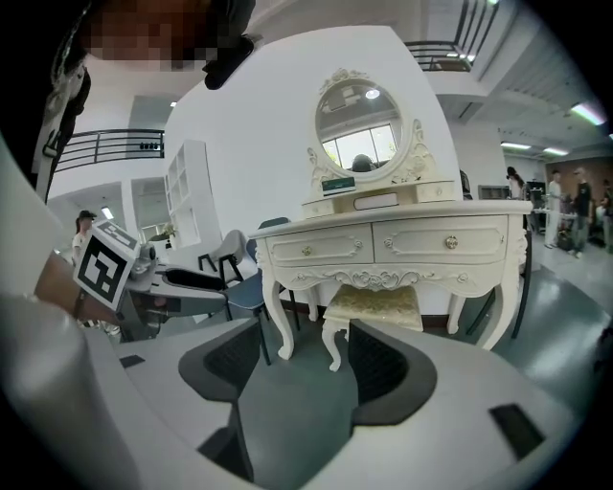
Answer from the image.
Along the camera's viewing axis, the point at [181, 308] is 127 mm out.
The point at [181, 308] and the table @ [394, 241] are 354 mm apart.
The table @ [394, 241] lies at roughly 261 mm from the camera.
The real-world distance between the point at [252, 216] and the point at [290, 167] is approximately 381 mm.
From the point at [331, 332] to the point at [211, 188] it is 1257 mm.
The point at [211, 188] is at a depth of 986 mm.
